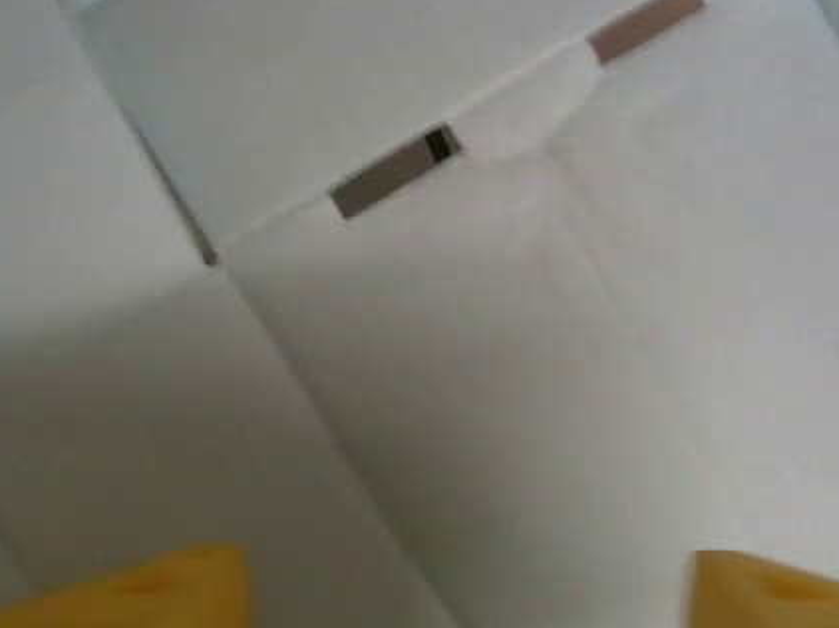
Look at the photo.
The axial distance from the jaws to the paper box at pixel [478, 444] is 1.2 inches.
